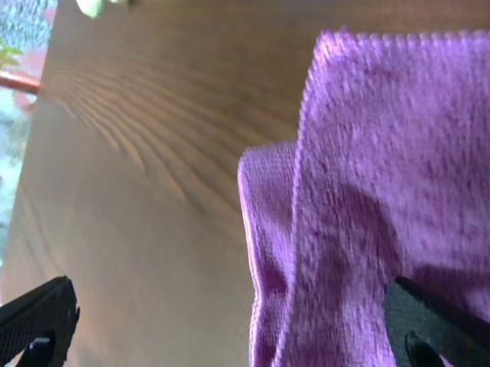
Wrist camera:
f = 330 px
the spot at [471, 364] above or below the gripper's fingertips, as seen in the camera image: Below.
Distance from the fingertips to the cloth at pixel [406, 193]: 3 inches.
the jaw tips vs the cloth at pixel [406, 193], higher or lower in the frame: Lower.
